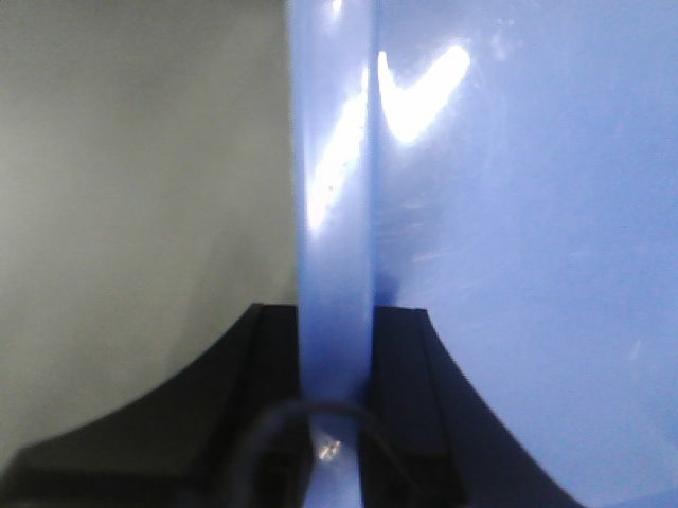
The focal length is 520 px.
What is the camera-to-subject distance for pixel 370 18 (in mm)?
81

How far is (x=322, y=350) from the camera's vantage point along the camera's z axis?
8.9 cm

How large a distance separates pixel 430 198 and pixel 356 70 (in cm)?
5.1

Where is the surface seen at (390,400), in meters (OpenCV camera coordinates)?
(0.009, 0.025, 0.077)

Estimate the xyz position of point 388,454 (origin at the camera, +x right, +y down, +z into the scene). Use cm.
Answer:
(0.8, 2.9, 6.8)

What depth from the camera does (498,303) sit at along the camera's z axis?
128mm

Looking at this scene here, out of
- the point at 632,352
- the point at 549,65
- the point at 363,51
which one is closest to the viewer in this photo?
the point at 363,51

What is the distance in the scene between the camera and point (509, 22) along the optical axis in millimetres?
128

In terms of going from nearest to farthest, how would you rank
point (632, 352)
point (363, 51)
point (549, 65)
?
1. point (363, 51)
2. point (549, 65)
3. point (632, 352)

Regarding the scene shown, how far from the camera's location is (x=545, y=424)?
0.15m

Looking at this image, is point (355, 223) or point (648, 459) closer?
point (355, 223)

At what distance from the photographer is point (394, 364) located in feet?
0.28

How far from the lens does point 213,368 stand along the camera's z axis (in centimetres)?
8.2

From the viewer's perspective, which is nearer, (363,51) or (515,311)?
(363,51)

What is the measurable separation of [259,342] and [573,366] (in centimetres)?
8.9

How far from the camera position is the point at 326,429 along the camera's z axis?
9.5 cm

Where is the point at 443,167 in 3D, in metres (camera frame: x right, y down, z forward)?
(0.027, -0.015, 0.122)

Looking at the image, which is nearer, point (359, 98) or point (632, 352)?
point (359, 98)

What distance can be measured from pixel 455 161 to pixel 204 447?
0.08m

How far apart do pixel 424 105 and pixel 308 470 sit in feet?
0.26

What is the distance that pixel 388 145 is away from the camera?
0.457 ft

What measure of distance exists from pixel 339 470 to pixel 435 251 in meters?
0.06

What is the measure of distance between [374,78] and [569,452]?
0.459 ft
